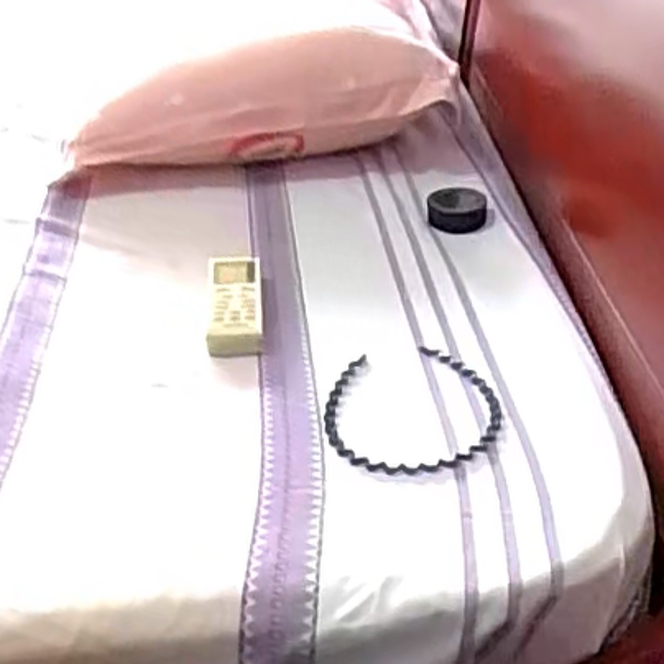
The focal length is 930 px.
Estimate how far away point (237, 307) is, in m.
0.746
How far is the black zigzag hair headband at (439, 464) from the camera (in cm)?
65.8
